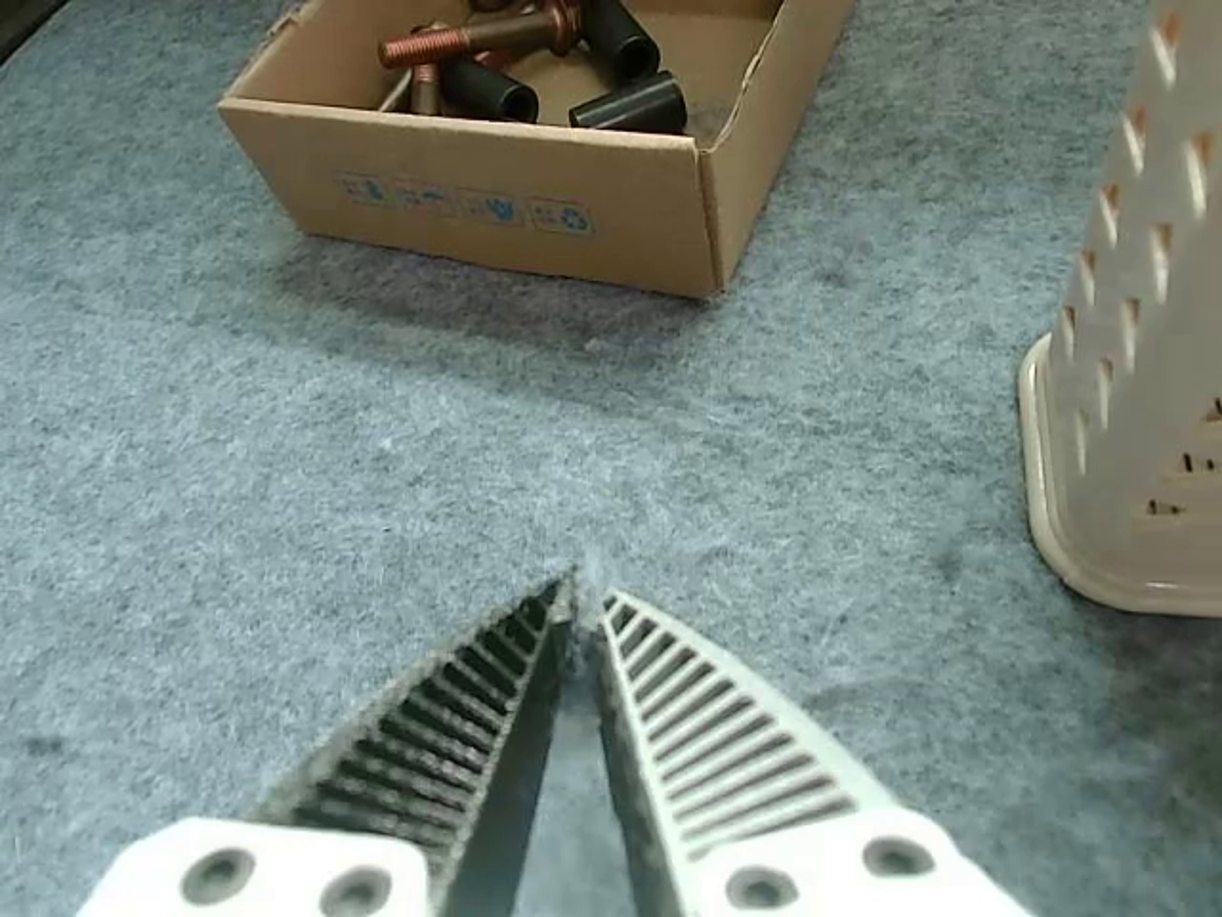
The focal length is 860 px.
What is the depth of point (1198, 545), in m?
0.154
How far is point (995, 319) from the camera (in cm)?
21.7
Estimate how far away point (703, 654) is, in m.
0.110
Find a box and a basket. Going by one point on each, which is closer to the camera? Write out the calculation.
Box: at (552, 190), depth ~ 22.3 cm
Basket: at (1148, 384), depth ~ 13.5 cm
Comparison: 13.5 < 22.3
Closer to the camera: basket
